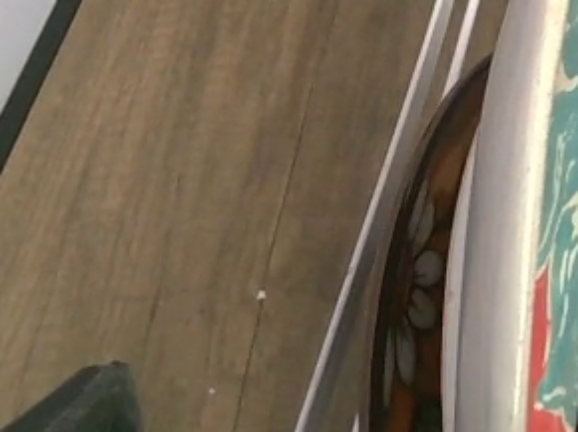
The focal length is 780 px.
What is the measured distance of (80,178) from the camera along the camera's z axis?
1.328 ft

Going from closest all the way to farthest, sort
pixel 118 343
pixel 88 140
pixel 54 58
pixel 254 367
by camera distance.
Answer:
pixel 254 367, pixel 118 343, pixel 88 140, pixel 54 58

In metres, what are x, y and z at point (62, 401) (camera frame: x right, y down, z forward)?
(-0.023, 0.019, 0.084)

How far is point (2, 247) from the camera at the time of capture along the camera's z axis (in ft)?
1.312

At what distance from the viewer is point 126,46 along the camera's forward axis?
1.456 ft

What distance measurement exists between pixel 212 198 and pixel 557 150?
0.246 metres

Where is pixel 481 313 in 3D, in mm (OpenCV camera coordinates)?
(19, 10, 78)

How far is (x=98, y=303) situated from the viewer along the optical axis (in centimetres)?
36.3

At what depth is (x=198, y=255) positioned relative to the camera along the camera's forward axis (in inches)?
14.06

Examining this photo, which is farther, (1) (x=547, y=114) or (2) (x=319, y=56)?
(2) (x=319, y=56)

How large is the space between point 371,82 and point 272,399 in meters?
0.153

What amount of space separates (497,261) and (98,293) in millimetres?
309

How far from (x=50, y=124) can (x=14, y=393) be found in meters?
0.147

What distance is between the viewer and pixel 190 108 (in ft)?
1.321

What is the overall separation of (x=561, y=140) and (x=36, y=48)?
16.61 inches

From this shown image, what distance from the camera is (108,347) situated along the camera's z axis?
1.149 feet

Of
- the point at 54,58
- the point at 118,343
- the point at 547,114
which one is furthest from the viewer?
the point at 54,58

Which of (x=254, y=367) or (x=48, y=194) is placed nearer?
(x=254, y=367)

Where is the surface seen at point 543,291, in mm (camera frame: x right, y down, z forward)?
(44, 13, 135)

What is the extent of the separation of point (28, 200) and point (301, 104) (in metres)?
0.149

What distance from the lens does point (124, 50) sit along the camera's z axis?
44.2cm

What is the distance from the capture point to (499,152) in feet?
0.266

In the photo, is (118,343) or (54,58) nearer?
(118,343)
